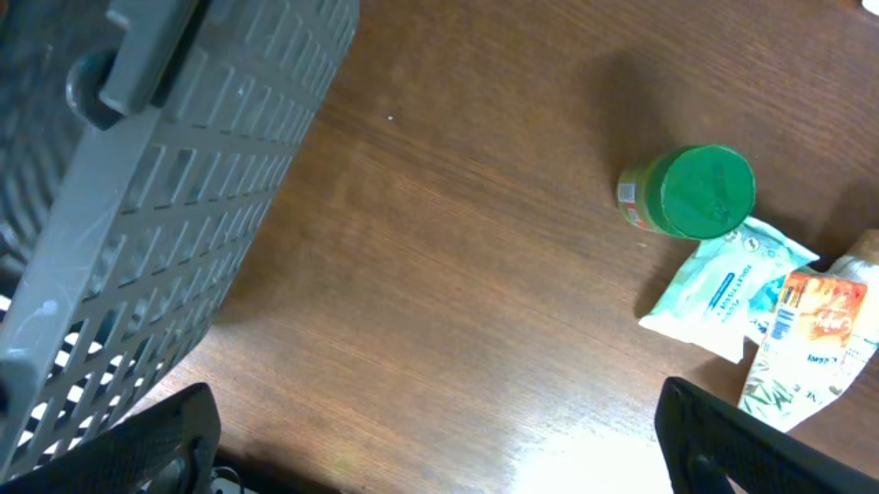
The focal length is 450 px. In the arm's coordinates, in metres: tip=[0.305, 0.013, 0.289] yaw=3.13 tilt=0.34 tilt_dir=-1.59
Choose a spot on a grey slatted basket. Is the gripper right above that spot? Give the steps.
Grey slatted basket: at (138, 206)
Spot straight below the gripper: (439, 248)
Error right in the picture ~ -0.109 m
Error up in the picture ~ 0.041 m
Picture right, in the arm's axes = (cos(yaw), sin(yaw)) = (cos(3.13), sin(3.13)) = (-1.000, 0.012)
Picture up, in the arm's axes = (-sin(yaw), cos(yaw)) = (-0.012, -1.000)
Move = error right * picture right + error up * picture up = -0.109 * (-1.000, 0.012) + 0.041 * (-0.012, -1.000) = (0.109, -0.042) m
New position = tip + move = (0.305, 0.013) + (0.109, -0.042) = (0.414, -0.029) m
Distance to move = sqrt(0.109**2 + (-0.042)**2) = 0.117 m
Lined up (within 0.02 m)? 0.117 >= 0.02, so no
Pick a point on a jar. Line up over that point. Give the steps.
Jar: at (703, 192)
Spot straight below the gripper: (439, 248)
Error right in the picture ~ 0.179 m
Error up in the picture ~ 0.049 m
Picture right, in the arm's axes = (cos(yaw), sin(yaw)) = (cos(3.13), sin(3.13)) = (-1.000, 0.012)
Picture up, in the arm's axes = (-sin(yaw), cos(yaw)) = (-0.012, -1.000)
Move = error right * picture right + error up * picture up = 0.179 * (-1.000, 0.012) + 0.049 * (-0.012, -1.000) = (-0.180, -0.047) m
New position = tip + move = (0.305, 0.013) + (-0.180, -0.047) = (0.125, -0.034) m
Distance to move = sqrt((-0.180)**2 + (-0.047)**2) = 0.186 m
Lined up already (within 0.02 m)? 0.186 >= 0.02, so no
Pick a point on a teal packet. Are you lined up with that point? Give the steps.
Teal packet: at (721, 286)
Spot straight below the gripper: (439, 248)
Error right in the picture ~ 0.227 m
Error up in the picture ~ -0.024 m
Picture right, in the arm's axes = (cos(yaw), sin(yaw)) = (cos(3.13), sin(3.13)) = (-1.000, 0.012)
Picture up, in the arm's axes = (-sin(yaw), cos(yaw)) = (-0.012, -1.000)
Move = error right * picture right + error up * picture up = 0.227 * (-1.000, 0.012) + (-0.024) * (-0.012, -1.000) = (-0.227, 0.027) m
New position = tip + move = (0.305, 0.013) + (-0.227, 0.027) = (0.078, 0.040) m
Distance to move = sqrt((-0.227)**2 + 0.027**2) = 0.229 m
Lined up (within 0.02 m)? 0.229 >= 0.02, so no
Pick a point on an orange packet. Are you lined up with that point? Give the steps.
Orange packet: at (824, 305)
Spot straight below the gripper: (439, 248)
Error right in the picture ~ 0.300 m
Error up in the picture ~ -0.037 m
Picture right, in the arm's axes = (cos(yaw), sin(yaw)) = (cos(3.13), sin(3.13)) = (-1.000, 0.012)
Picture up, in the arm's axes = (-sin(yaw), cos(yaw)) = (-0.012, -1.000)
Move = error right * picture right + error up * picture up = 0.300 * (-1.000, 0.012) + (-0.037) * (-0.012, -1.000) = (-0.300, 0.041) m
New position = tip + move = (0.305, 0.013) + (-0.300, 0.041) = (0.005, 0.054) m
Distance to move = sqrt((-0.300)**2 + 0.041**2) = 0.303 m
Lined up (within 0.02 m)? 0.303 >= 0.02, so no
